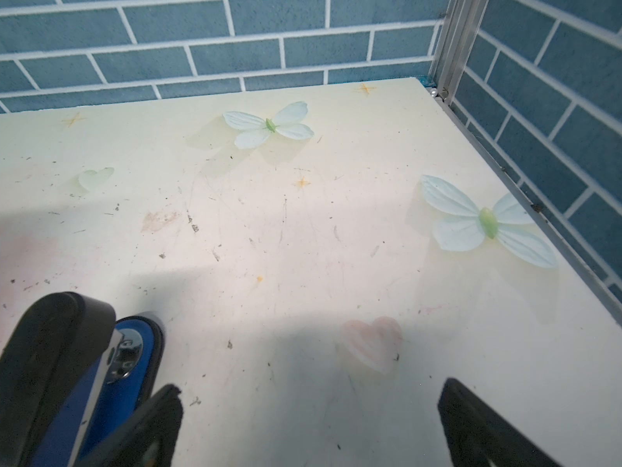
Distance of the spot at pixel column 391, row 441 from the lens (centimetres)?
Roughly 13.1 cm.
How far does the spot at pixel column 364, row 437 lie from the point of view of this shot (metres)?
Roughly 0.132 m.
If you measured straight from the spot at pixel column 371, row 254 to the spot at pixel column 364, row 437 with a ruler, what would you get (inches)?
Roughly 4.3 in.
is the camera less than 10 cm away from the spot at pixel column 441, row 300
No.
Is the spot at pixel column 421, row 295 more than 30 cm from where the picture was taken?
No.
